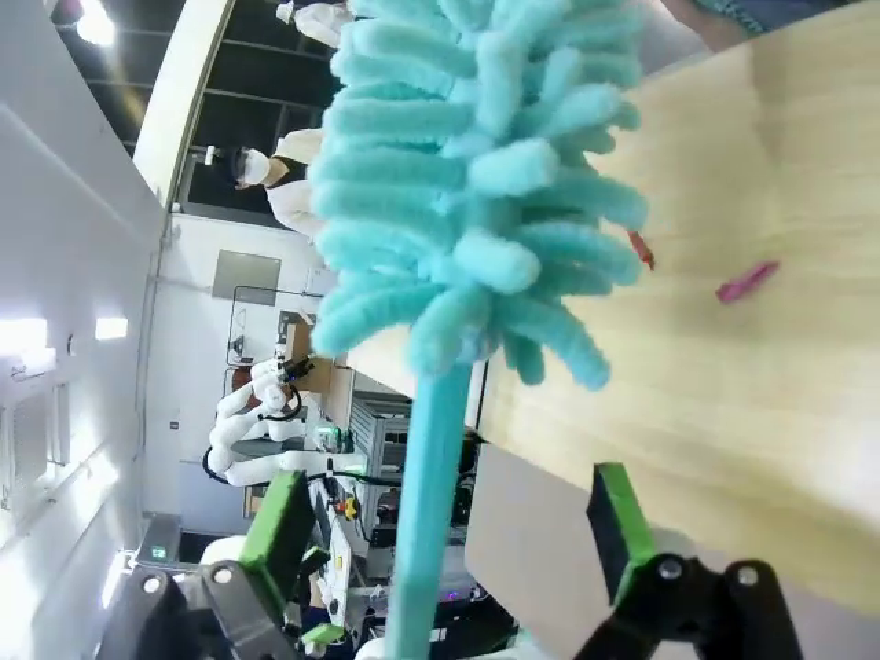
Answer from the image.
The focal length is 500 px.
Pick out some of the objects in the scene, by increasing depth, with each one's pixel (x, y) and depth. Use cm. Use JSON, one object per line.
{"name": "red small object", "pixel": [734, 289], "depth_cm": 16.0}
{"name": "red small object", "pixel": [645, 255], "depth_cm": 20.5}
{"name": "cardboard box", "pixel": [318, 380], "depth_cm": 246.1}

